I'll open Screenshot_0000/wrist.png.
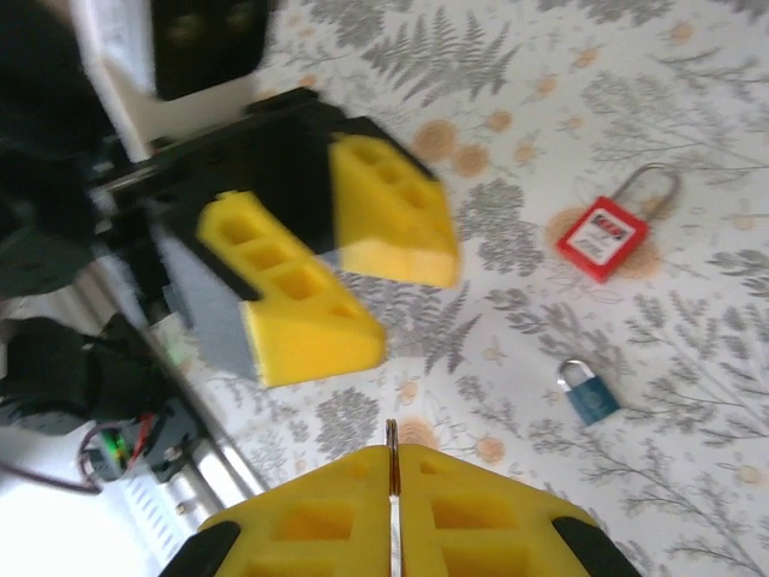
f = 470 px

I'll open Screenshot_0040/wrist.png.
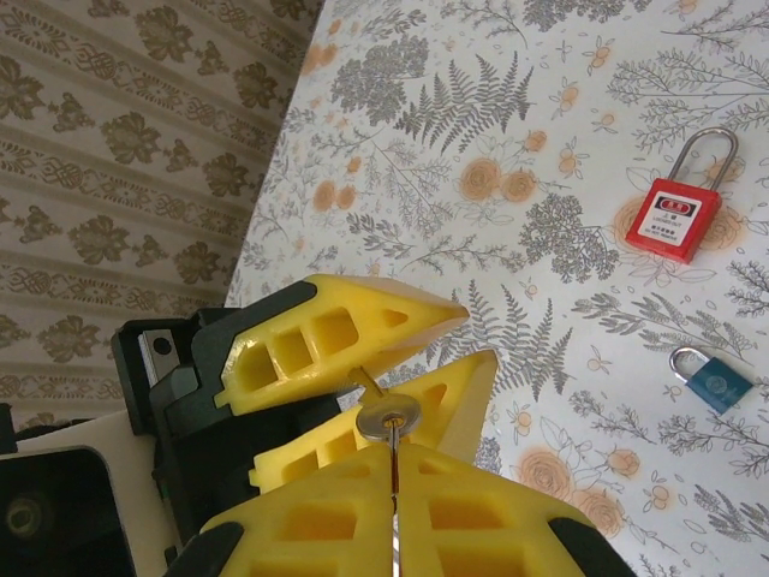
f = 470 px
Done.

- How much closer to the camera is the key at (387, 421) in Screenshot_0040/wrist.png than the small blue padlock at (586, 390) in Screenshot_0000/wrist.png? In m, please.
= 0.189
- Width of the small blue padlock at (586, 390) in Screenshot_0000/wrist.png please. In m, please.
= 0.024
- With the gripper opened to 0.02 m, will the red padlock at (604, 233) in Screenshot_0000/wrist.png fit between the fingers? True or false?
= false
